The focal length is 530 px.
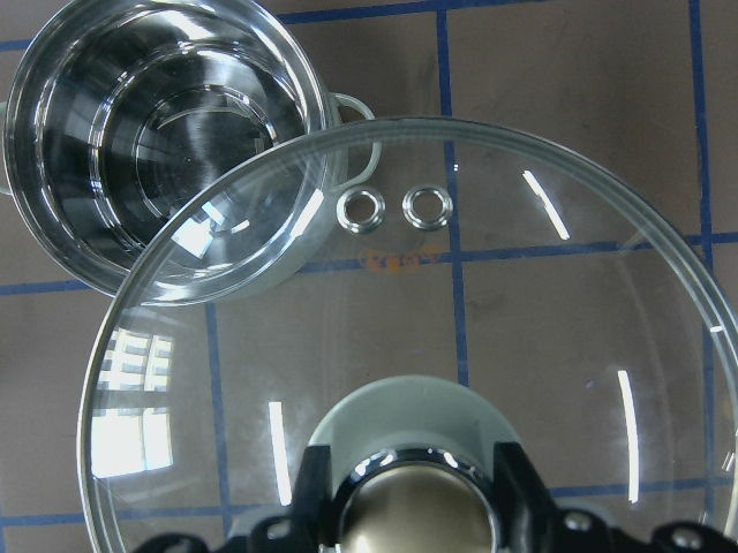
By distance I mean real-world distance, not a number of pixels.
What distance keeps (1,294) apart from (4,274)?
0.020 m

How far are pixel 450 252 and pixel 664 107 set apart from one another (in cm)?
25.1

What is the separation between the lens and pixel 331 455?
14.8 centimetres

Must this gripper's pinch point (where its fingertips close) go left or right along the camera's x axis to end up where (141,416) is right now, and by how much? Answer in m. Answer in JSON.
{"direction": "left", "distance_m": 0.104}

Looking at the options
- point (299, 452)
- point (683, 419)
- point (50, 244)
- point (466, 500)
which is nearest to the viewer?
point (466, 500)

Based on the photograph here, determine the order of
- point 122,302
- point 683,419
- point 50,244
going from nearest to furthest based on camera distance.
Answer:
point 122,302 < point 50,244 < point 683,419

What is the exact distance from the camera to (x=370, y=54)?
50.2cm

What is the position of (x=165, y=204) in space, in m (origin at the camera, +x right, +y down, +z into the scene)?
(-0.188, -0.061, 0.477)

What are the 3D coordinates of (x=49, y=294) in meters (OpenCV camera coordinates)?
(-0.324, 0.021, 0.526)

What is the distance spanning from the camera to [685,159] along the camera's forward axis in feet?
1.627

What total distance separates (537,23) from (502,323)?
0.281 m

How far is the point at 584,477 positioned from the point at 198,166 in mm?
454

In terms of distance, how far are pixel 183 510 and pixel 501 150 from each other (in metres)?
0.197

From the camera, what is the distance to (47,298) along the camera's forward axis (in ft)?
1.728

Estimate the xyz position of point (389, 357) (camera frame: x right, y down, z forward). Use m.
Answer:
(0.010, 0.067, 0.423)

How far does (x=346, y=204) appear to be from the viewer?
23.6 cm

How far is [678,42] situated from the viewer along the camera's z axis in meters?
0.490

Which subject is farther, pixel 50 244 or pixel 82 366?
pixel 82 366

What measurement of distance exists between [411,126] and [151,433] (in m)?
0.159

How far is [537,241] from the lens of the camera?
0.435 m

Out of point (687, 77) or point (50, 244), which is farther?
point (687, 77)

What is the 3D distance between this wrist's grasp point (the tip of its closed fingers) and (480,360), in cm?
35.7

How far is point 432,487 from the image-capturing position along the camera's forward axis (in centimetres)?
13.2

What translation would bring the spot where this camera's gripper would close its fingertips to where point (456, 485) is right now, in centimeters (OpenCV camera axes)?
(0.9, -0.7, -2.8)

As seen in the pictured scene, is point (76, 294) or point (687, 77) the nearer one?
point (687, 77)

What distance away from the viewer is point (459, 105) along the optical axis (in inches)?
19.74

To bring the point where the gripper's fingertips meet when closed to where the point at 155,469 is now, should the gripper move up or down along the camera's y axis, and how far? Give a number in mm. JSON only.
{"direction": "down", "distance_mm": 19}
